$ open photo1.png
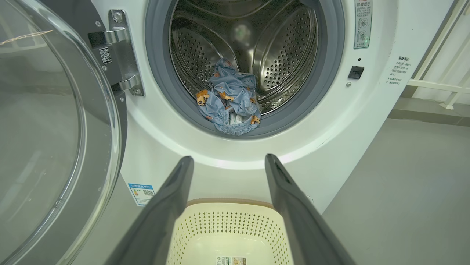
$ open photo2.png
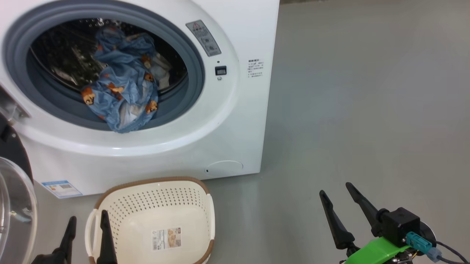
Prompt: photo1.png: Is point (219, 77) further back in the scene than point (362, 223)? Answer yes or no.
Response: No

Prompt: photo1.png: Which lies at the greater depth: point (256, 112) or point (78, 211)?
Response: Point (256, 112)

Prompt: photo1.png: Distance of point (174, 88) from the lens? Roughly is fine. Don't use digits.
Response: Thirty-two centimetres

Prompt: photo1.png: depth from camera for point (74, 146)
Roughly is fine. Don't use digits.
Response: Twenty-one centimetres

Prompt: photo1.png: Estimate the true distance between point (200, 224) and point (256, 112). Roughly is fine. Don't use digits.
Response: Thirty-three centimetres

